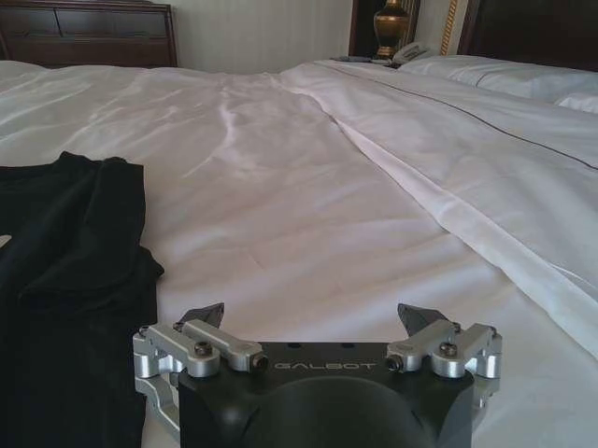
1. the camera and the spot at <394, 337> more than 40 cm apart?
no
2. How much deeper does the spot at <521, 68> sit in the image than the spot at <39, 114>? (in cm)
53 cm
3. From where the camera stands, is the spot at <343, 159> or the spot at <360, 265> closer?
the spot at <360, 265>
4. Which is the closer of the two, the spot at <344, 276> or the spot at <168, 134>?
the spot at <344, 276>
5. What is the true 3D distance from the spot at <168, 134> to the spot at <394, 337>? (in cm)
55 cm
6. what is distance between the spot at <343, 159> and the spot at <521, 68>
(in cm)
108 cm
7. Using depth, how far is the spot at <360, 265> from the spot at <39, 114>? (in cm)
75 cm
